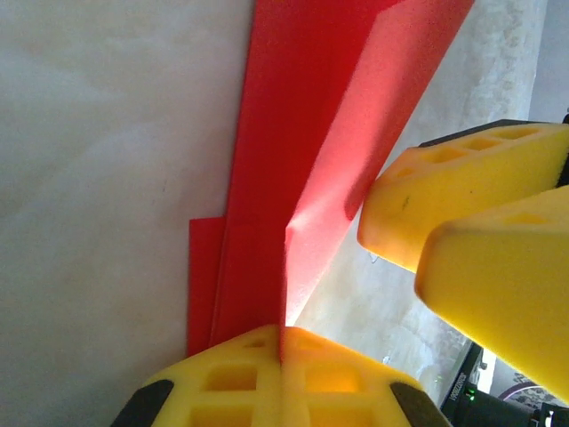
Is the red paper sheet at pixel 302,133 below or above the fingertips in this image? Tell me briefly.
In the image, the red paper sheet at pixel 302,133 is above the fingertips.
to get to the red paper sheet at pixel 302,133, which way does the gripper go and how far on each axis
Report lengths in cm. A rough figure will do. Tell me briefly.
Move the gripper 0cm to the right, 6cm up and 0cm forward.
